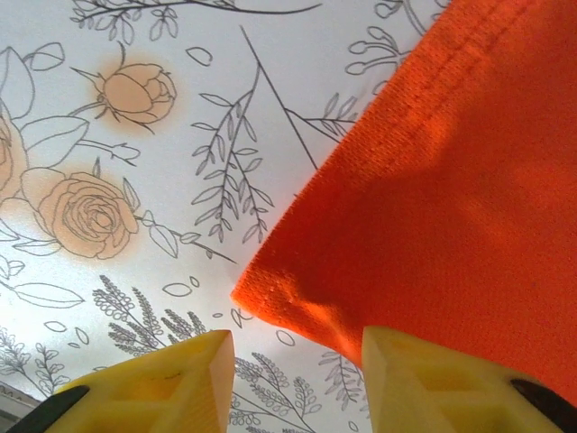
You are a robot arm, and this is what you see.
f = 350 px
Determine the distance from pixel (314, 87) to pixel (123, 20).
A. 0.3 inches
B. 1.1 inches
C. 2.1 inches
D. 0.6 inches
C
Given pixel (312, 404) and pixel (314, 87), return the one closer to the camera.
A. pixel (312, 404)
B. pixel (314, 87)
B
From the camera, how far is pixel (123, 20)?
A. 7.4 inches
B. 3.6 inches
C. 15.1 inches
D. 1.7 inches
B
Camera distance of pixel (173, 142)?
A. 6.8 inches
B. 3.9 inches
B
how far is it pixel (173, 142) to pixel (444, 226)
A. 5.5 inches
B. 14.8 inches
C. 9.1 inches
D. 3.4 inches
D
